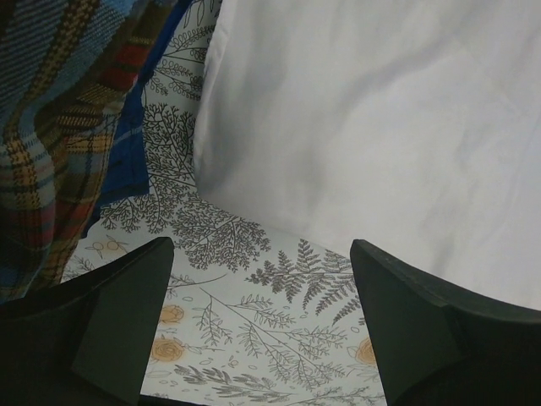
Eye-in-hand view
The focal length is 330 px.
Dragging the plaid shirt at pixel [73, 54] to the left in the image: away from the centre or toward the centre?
away from the centre
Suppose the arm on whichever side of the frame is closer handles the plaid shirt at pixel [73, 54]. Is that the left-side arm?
yes
